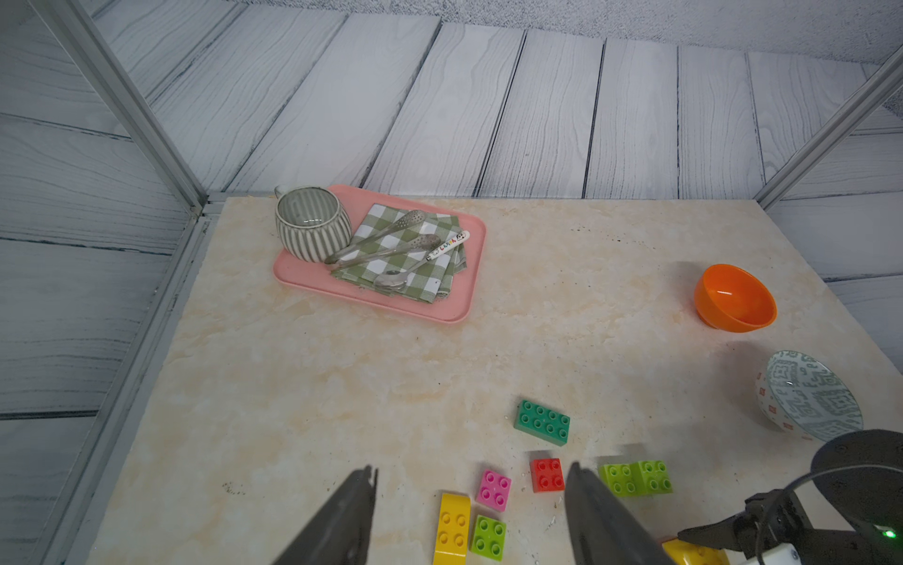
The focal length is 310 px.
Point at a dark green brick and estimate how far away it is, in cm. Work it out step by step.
Location: (542, 421)
Edges: (518, 413), (568, 433)
Apparent size = √((568 − 518)² + (433 − 413)²) = 54 px
Actual size ≈ 6.4 cm
Depth = focal length × actual size ÷ apparent size = 310 × 6.4 ÷ 54 = 36.7 cm
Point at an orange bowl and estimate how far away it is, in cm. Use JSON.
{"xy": [735, 298], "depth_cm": 50.8}
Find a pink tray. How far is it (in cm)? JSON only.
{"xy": [312, 281], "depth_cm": 46.4}
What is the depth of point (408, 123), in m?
0.497
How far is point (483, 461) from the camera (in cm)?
37.3
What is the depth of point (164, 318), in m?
0.432
